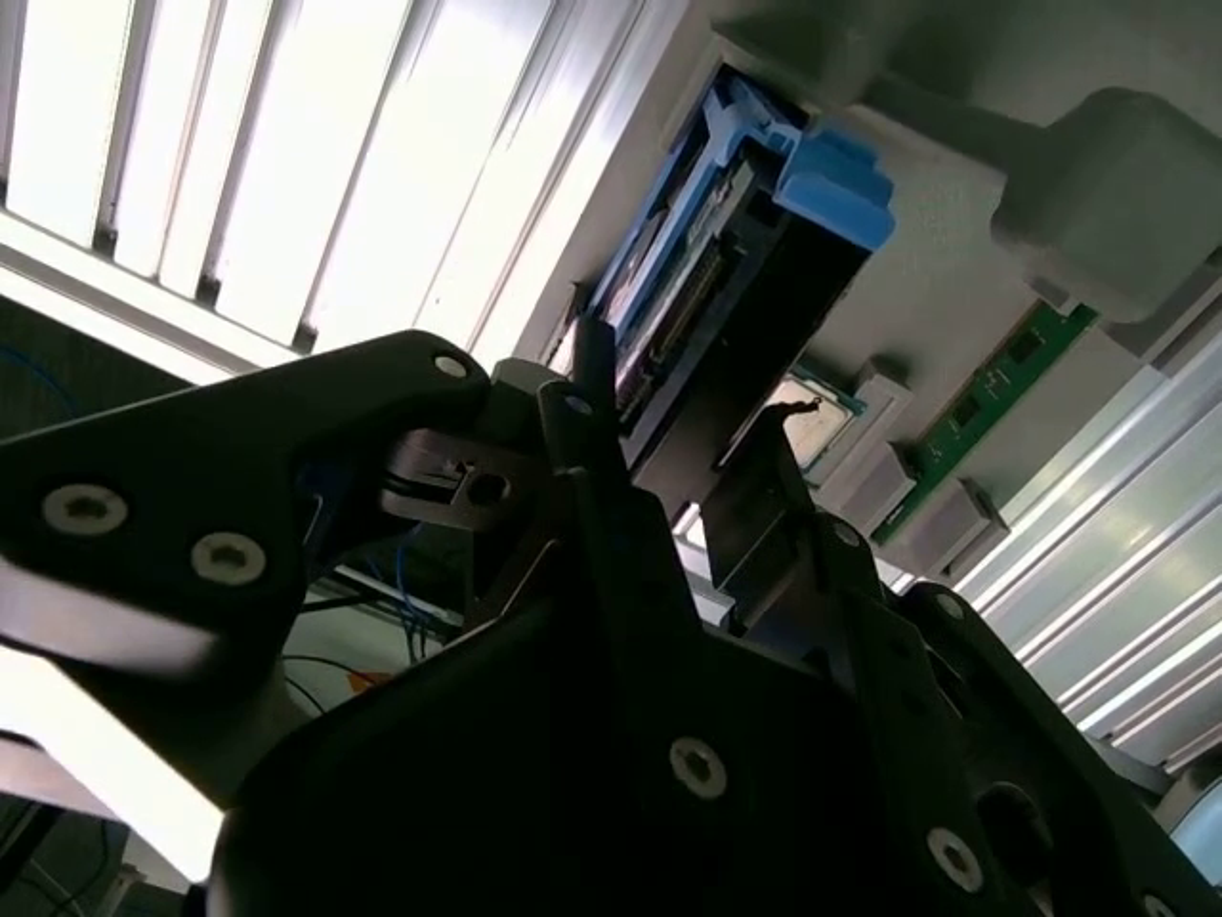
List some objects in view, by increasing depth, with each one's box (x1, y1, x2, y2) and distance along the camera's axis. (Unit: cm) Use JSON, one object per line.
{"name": "gray plastic object", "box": [865, 76, 1222, 323], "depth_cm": 11.7}
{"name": "green RAM stick", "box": [873, 302, 1096, 543], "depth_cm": 25.4}
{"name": "gray plastic object", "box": [806, 363, 913, 497], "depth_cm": 27.7}
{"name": "gray plastic object", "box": [884, 480, 997, 579], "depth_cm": 29.7}

